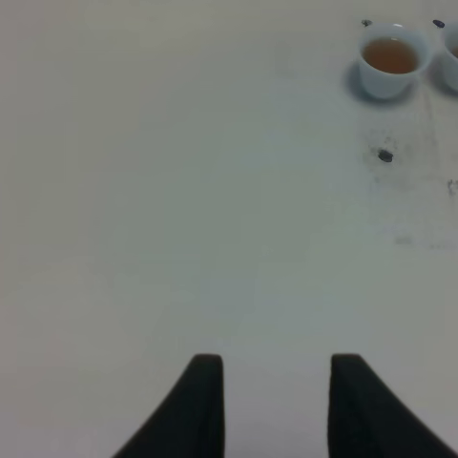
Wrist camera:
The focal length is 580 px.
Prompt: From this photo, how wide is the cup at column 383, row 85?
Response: 0.053 m

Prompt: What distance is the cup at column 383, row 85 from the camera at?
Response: 0.445 m

